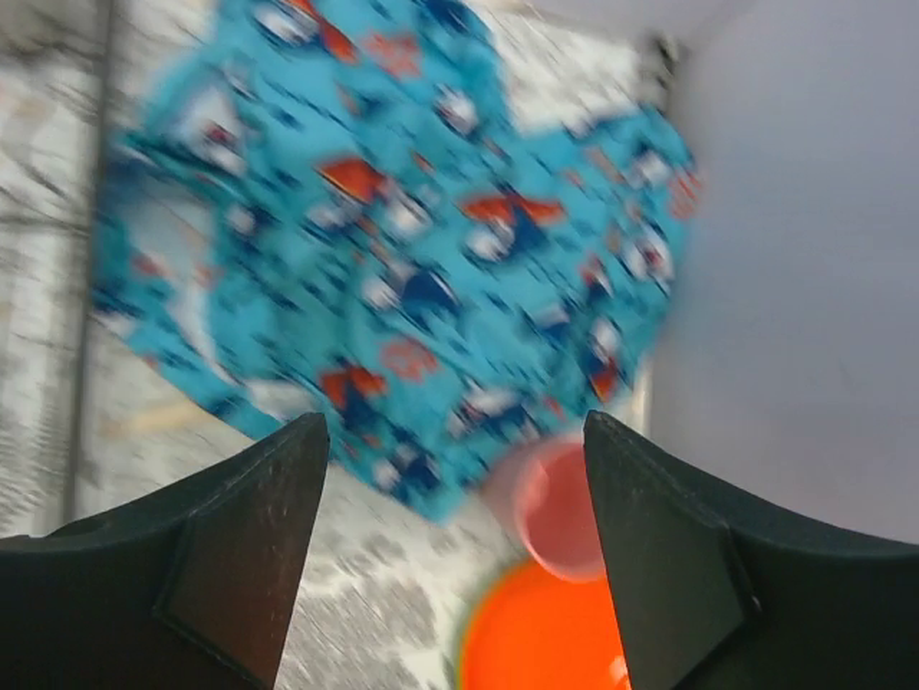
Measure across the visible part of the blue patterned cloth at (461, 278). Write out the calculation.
Real size ≈ 38.3 cm
Edges: (147, 103), (632, 374)
Size in the image = √((632 - 147)² + (374 - 103)²) = 556 px
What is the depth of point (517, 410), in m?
0.390
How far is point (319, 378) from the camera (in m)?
0.371
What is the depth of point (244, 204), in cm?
33.6
